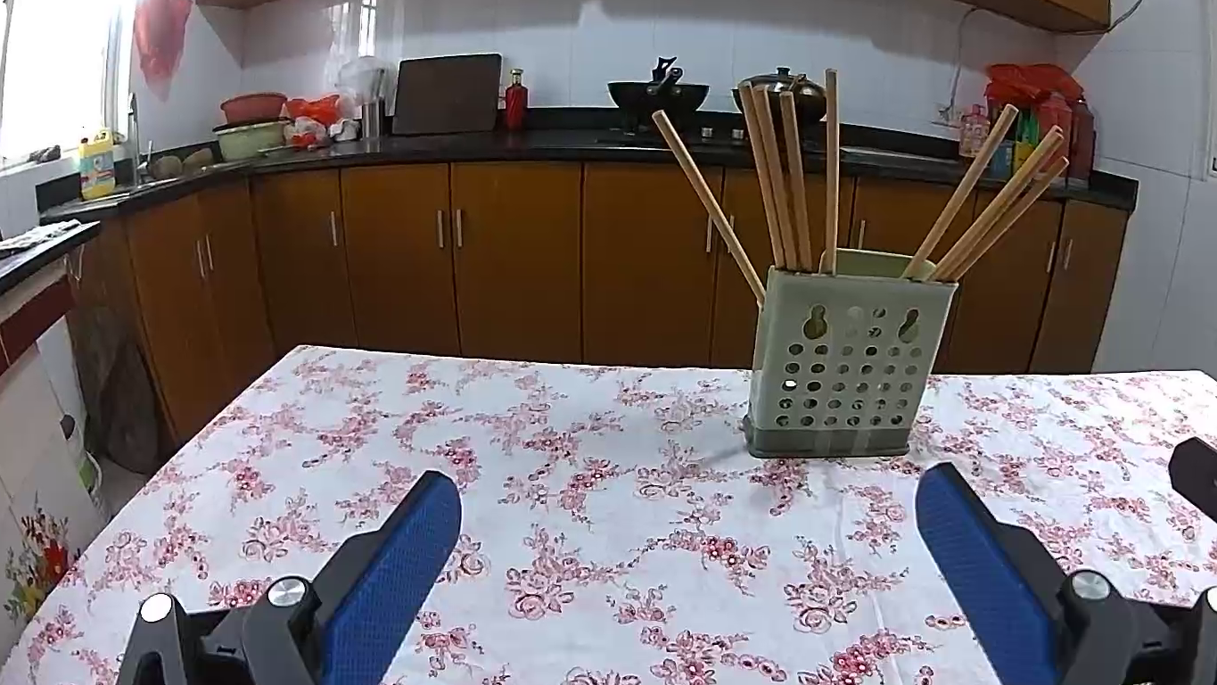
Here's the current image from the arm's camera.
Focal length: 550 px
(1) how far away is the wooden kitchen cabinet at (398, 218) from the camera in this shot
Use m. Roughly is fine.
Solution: Looks like 1.40 m.
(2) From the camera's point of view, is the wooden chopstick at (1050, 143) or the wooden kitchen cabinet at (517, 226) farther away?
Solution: It would be the wooden kitchen cabinet.
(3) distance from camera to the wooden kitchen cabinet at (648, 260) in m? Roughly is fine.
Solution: The depth is 1.51 m.
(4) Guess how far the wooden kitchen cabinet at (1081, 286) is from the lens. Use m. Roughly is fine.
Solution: Around 1.62 m.
